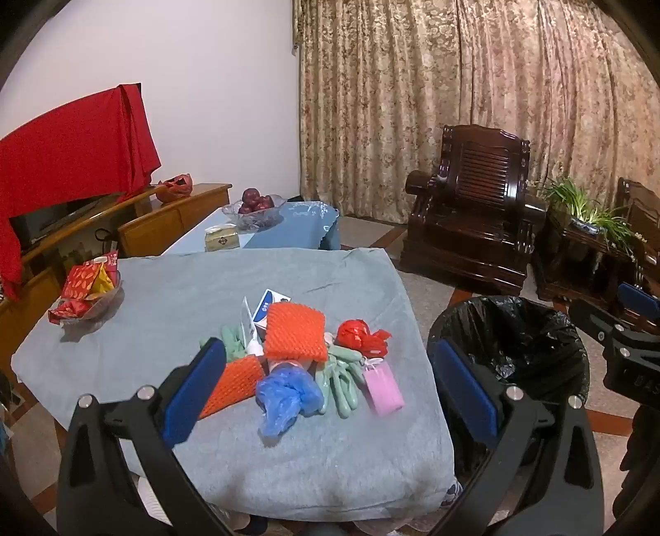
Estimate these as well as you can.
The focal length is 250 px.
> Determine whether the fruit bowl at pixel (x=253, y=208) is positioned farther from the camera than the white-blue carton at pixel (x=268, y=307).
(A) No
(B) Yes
(B) Yes
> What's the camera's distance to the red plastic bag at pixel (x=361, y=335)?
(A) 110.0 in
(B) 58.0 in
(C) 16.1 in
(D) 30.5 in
(C) 16.1 in
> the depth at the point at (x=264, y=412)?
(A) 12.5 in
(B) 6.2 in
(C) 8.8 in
(A) 12.5 in
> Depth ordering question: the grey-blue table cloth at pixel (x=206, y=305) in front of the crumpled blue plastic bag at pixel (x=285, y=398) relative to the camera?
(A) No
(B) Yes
(A) No
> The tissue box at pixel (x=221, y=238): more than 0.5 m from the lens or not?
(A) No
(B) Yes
(B) Yes
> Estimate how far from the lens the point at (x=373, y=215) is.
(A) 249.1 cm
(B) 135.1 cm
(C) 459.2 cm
(A) 249.1 cm
